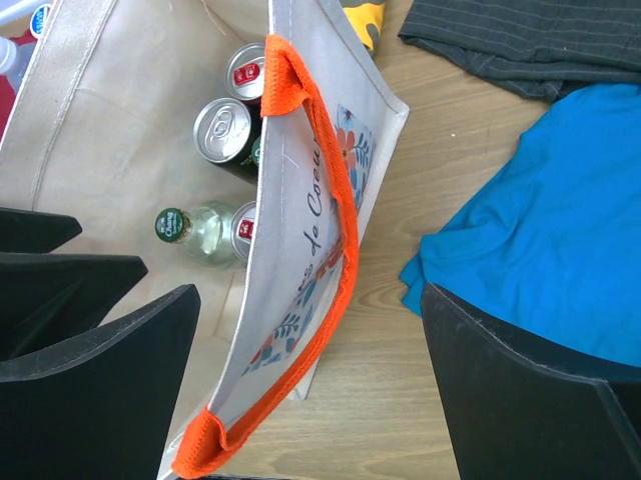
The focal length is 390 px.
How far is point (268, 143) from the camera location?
0.188 metres

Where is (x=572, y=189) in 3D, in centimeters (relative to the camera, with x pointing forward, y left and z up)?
(33.9, -21.7, 4.6)

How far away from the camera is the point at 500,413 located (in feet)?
0.273

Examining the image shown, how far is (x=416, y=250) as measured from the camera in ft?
1.335

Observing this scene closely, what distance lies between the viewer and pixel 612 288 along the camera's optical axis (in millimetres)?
340

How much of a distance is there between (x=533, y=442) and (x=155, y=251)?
35.5 centimetres

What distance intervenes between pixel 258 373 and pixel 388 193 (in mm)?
248

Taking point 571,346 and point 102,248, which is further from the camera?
point 571,346

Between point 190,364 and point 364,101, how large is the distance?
27.6 centimetres

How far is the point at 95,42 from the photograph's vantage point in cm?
26.1

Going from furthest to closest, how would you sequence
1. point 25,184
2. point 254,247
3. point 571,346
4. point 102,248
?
point 571,346 → point 102,248 → point 25,184 → point 254,247

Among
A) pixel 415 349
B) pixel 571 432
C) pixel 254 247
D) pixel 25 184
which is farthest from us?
pixel 415 349

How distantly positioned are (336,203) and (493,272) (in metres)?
0.179

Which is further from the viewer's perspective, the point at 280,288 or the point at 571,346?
the point at 571,346

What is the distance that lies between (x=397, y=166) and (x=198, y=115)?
0.207 m

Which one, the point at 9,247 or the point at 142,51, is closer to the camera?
the point at 9,247

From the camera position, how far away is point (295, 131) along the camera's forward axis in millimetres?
219

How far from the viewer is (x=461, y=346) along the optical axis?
10.6cm

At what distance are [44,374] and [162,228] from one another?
0.247 meters

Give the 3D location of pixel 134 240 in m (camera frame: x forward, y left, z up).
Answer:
(0.342, 0.165, 0.001)

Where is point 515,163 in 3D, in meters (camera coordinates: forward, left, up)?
(0.365, -0.180, 0.074)

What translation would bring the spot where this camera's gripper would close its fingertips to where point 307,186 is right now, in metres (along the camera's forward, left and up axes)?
(0.090, 0.003, 0.053)

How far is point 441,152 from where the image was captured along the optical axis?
0.409 meters

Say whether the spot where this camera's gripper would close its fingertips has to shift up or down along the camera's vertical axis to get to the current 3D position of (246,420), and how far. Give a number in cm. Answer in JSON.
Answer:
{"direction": "down", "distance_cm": 8.3}

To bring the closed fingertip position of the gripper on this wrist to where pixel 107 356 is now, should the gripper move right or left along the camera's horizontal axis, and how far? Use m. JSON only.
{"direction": "left", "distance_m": 0.042}

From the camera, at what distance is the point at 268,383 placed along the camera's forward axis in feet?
0.883

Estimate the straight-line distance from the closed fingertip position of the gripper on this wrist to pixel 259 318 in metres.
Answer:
0.068
